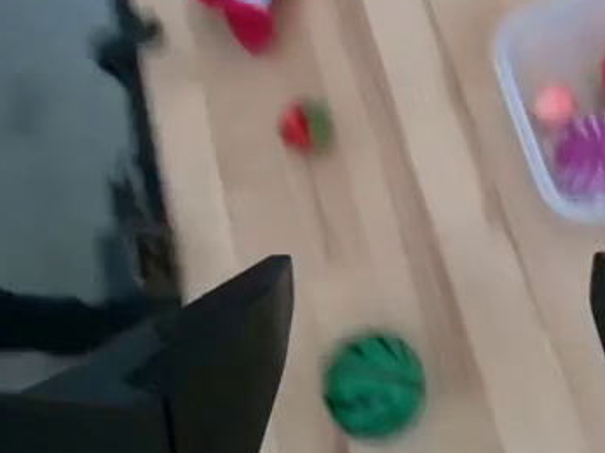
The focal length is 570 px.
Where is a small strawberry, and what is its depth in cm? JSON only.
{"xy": [304, 119], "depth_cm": 38.4}
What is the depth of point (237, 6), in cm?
40.2
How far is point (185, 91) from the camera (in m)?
0.439
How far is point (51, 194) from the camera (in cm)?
139.2
